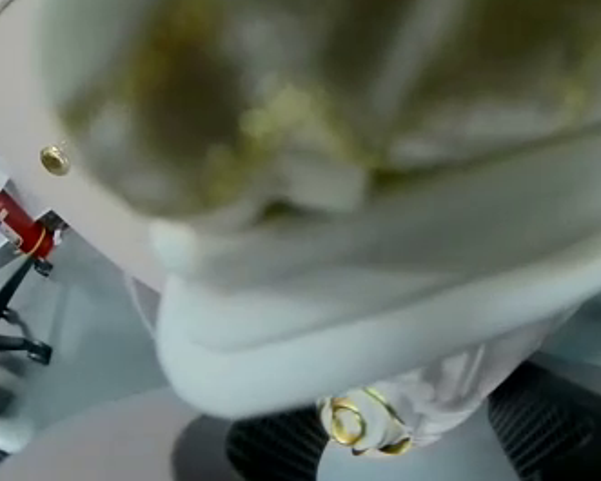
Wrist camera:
<question>Estimate how far from the lens pixel (425, 463) is.</question>
<answer>25.5 centimeters.</answer>
<question>I want to know how far pixel (425, 463) is from pixel (476, 416).</question>
<answer>8.4 centimeters.</answer>
<question>Give me the depth of pixel (491, 458).</question>
<answer>22.3 centimeters.</answer>
<question>How much distance lies between pixel (442, 463) and pixel (491, 458), point to point?</question>
<answer>5.9 centimeters.</answer>
<question>Give me the depth of pixel (476, 416).</question>
<answer>25.4 centimeters.</answer>
